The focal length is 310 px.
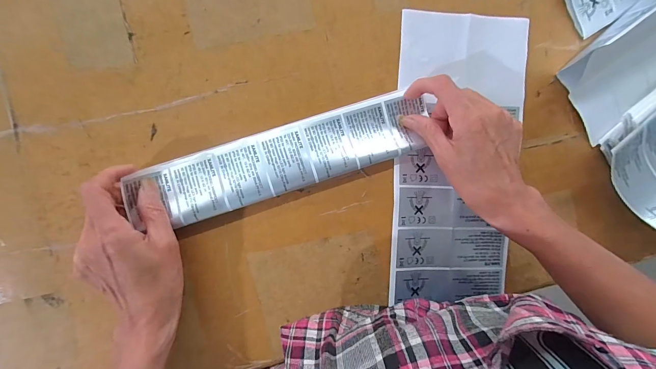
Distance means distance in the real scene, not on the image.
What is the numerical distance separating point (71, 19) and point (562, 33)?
461mm

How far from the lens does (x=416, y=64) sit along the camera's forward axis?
0.296 m

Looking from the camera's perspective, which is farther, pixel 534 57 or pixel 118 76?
pixel 534 57

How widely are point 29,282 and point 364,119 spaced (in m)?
0.342

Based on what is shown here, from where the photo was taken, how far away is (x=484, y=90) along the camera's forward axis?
30.3cm

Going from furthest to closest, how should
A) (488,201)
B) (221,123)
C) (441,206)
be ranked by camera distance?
(441,206) → (221,123) → (488,201)

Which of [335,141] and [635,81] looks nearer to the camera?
[335,141]

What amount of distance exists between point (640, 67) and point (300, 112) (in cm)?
36.0

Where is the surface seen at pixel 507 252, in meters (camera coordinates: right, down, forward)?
(0.191, 0.072, 0.325)

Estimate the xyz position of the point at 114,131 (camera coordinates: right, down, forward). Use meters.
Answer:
(-0.192, -0.047, 0.274)

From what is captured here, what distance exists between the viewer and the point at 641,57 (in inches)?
12.54

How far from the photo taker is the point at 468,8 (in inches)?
11.79

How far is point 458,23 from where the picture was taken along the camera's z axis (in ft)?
0.968

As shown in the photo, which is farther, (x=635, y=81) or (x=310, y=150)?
(x=635, y=81)

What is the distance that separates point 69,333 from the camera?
282 mm

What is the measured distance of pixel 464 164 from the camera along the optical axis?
256mm

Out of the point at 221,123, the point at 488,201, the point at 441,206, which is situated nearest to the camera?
the point at 488,201

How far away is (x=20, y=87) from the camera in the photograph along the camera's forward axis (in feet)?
0.851

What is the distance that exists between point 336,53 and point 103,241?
0.249 m

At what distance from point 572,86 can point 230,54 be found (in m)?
0.340

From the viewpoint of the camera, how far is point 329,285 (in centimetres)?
30.8

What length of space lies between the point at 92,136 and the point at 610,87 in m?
0.510

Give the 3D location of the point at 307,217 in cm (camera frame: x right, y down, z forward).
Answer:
(-2.0, 3.2, 30.0)
